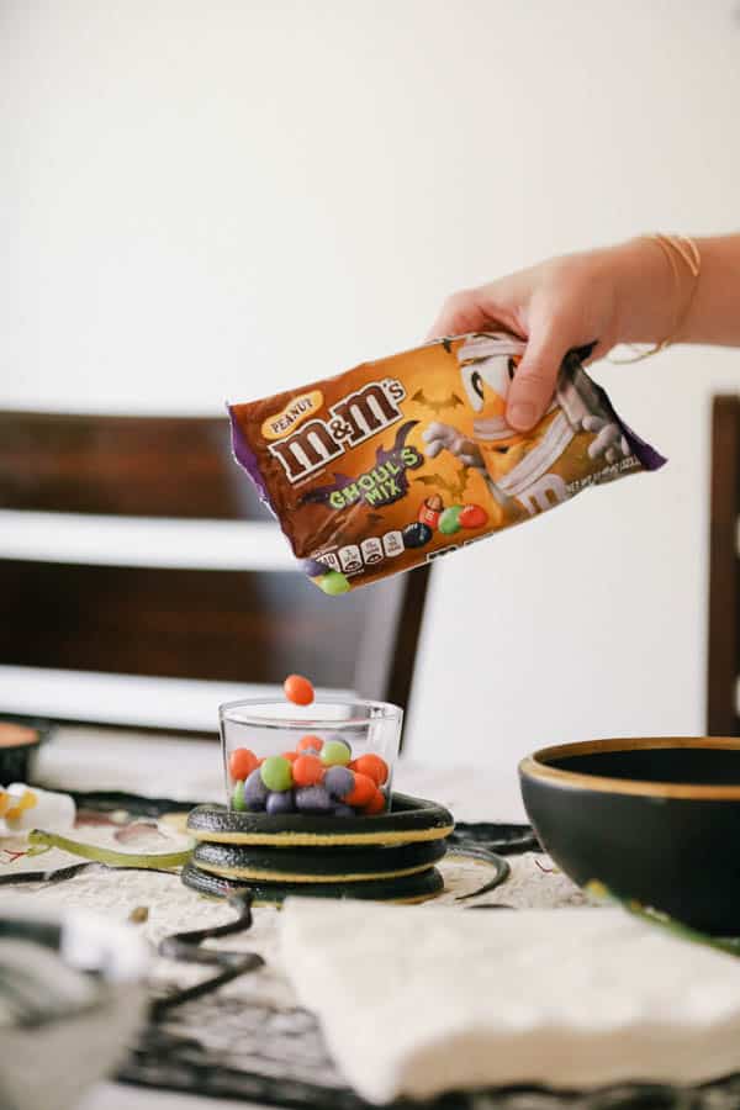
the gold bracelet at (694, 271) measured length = 6.9 centimeters
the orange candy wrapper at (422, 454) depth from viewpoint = 81.9 centimeters
